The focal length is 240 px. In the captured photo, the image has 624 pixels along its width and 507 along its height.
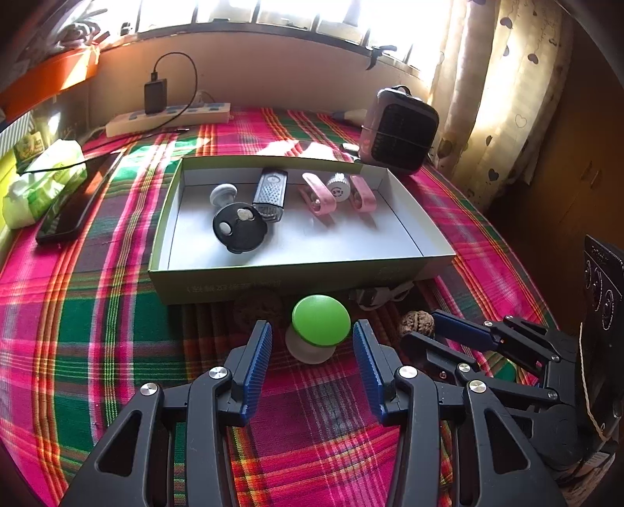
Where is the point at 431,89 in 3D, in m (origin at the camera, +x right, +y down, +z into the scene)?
(0.306, -0.450, 0.435)

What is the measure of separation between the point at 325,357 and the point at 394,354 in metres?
0.063

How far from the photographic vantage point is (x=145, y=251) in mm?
160

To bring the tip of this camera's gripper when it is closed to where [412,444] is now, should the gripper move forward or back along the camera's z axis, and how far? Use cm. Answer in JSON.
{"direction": "back", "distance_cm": 8.5}

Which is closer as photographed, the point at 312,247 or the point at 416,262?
the point at 416,262

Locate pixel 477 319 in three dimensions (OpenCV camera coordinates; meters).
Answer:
(0.167, 0.055, 0.198)

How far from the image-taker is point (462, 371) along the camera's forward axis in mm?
100

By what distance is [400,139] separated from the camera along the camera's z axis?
308 mm

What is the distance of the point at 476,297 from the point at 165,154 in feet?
1.393

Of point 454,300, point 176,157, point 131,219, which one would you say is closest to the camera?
point 131,219

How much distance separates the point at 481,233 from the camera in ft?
1.057

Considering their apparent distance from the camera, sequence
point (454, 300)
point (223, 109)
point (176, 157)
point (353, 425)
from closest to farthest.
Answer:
point (353, 425) < point (454, 300) < point (176, 157) < point (223, 109)

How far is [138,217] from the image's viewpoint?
180 mm

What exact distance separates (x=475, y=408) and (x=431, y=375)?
0.072m

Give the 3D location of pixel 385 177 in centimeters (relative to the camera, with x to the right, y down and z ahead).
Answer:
(9.2, -10.9, 27.6)

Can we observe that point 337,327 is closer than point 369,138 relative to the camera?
Yes

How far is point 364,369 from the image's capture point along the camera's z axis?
91mm

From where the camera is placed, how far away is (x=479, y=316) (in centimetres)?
20.1

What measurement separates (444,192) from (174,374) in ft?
1.531

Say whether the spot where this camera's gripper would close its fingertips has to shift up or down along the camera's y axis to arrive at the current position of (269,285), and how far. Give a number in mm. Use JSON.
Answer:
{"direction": "up", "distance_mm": 22}

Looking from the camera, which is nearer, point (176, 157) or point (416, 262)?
point (416, 262)

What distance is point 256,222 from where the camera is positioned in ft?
0.611

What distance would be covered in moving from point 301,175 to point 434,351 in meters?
0.214

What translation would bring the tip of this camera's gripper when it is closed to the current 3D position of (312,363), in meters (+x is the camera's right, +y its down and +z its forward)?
(0.000, 0.026, 0.009)

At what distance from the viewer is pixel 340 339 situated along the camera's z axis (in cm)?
12.3

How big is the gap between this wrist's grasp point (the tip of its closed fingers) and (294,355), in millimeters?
26

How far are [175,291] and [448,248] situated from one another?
8.79 inches
